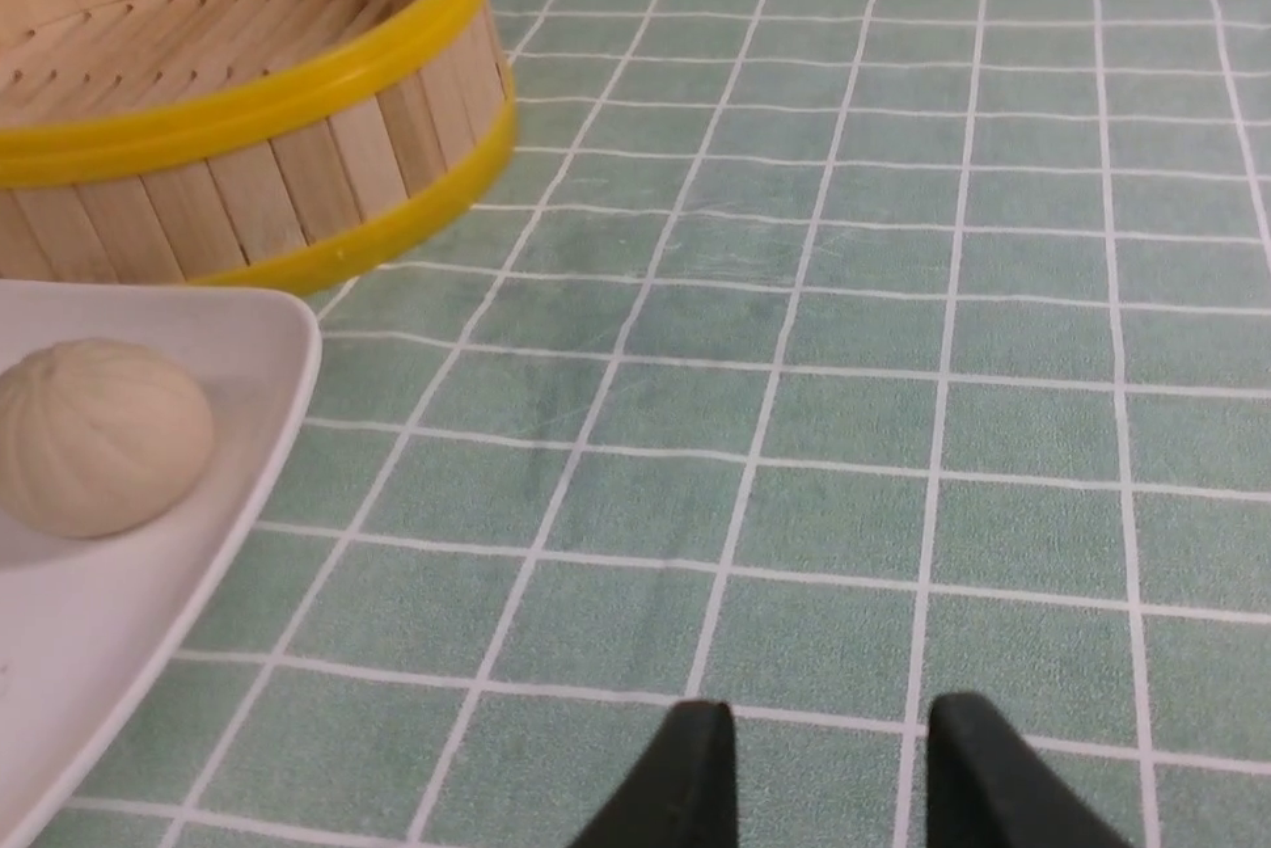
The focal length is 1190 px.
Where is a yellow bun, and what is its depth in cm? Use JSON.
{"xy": [92, 422], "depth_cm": 27.7}
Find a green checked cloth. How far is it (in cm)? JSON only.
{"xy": [983, 347], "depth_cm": 34.5}
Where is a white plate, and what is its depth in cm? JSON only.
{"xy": [51, 619], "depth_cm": 28.0}
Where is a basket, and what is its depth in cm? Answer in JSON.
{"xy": [185, 134], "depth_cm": 33.7}
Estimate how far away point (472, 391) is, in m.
0.342
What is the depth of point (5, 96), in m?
0.437
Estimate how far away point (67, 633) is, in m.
0.276
